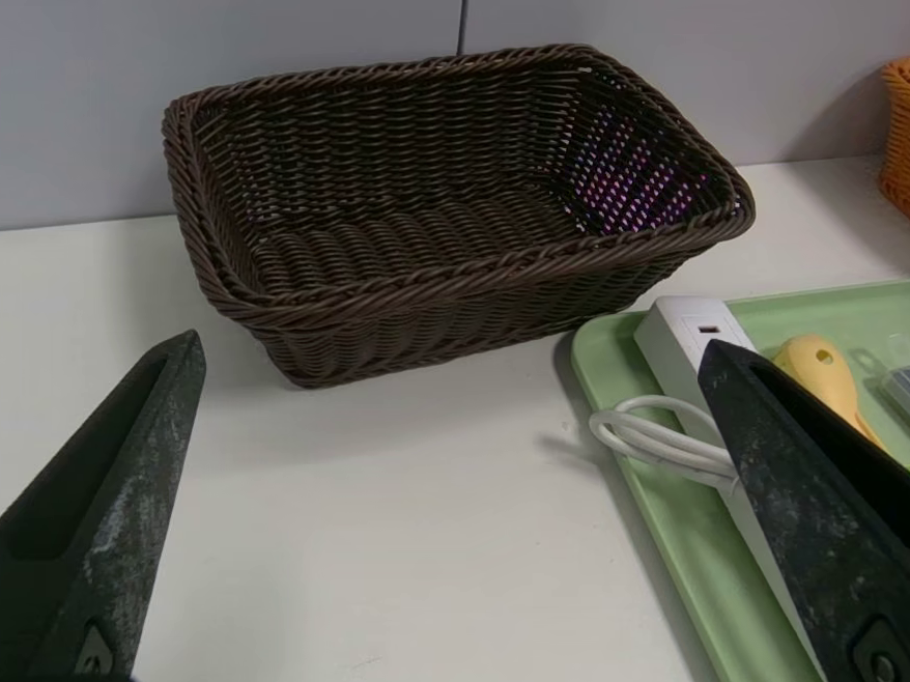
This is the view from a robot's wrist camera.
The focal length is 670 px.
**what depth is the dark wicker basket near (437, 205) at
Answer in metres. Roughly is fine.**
0.48 metres or so.

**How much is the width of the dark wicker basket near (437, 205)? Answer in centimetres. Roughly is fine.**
Just about 19 centimetres.

